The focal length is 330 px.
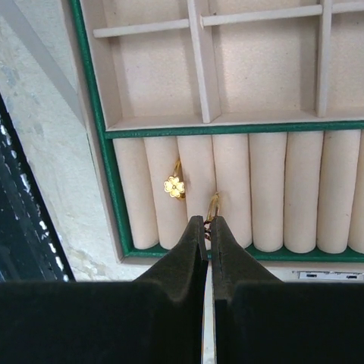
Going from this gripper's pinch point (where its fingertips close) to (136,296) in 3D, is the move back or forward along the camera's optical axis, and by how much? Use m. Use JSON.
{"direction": "back", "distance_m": 0.116}

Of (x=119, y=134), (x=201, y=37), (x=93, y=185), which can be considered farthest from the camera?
(x=93, y=185)

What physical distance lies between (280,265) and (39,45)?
0.619 ft

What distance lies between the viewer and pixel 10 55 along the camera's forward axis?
21.5cm

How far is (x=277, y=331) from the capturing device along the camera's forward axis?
3.0cm

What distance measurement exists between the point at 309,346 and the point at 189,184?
0.13 m

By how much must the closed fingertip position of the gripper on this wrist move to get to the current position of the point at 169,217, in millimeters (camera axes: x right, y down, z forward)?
(-18, 0, 20)

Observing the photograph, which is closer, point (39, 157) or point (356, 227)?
point (356, 227)

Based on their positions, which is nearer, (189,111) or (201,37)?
(201,37)

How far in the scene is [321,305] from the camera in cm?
3.1

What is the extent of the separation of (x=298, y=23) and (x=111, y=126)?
0.306ft

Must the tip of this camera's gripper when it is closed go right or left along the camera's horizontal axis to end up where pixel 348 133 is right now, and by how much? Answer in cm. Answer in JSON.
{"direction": "right", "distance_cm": 5.7}

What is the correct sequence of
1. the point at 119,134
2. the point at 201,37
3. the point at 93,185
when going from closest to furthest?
the point at 201,37, the point at 119,134, the point at 93,185

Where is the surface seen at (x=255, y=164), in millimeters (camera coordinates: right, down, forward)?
(34, -8, 148)

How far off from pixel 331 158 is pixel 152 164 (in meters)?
0.08

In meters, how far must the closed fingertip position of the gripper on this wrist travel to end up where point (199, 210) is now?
0.01

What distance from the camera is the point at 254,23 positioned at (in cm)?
13.8

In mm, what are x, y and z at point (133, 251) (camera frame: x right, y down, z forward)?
(-26, 38, 182)

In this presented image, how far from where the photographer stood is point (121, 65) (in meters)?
0.16

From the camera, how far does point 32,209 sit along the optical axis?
257 mm

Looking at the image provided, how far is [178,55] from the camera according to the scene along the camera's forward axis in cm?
15.1

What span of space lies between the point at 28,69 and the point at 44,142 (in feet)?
0.15

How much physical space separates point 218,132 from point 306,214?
0.06 m

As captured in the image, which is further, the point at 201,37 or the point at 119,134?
the point at 119,134

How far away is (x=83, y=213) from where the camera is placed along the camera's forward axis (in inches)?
9.87

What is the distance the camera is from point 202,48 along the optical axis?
13.3 cm

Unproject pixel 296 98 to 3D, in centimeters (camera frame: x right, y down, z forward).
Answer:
(5.2, -3.7, 14.4)
